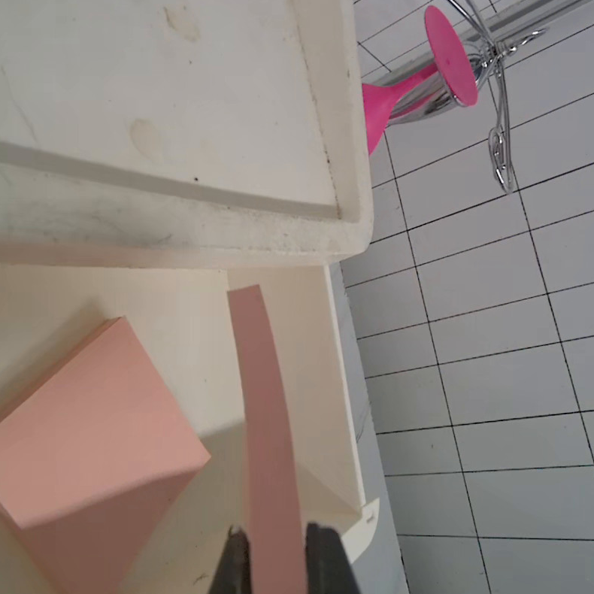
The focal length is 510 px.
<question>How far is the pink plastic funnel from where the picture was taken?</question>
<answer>0.375 m</answer>
